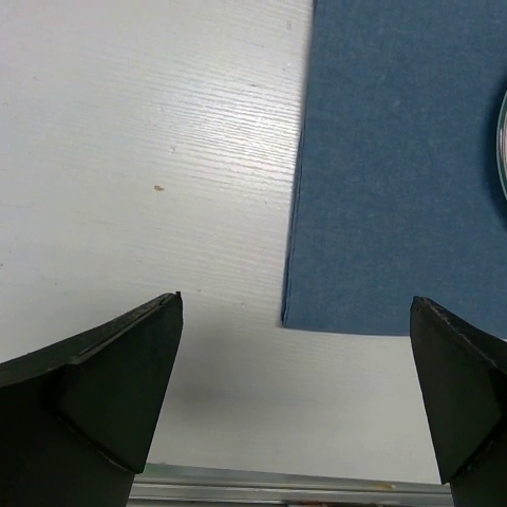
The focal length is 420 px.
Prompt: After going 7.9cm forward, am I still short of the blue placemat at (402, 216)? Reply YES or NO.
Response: YES

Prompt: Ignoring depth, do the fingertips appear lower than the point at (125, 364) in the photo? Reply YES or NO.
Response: NO

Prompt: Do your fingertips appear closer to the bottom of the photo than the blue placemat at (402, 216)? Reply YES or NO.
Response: YES

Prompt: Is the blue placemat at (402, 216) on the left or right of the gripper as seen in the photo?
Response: Right

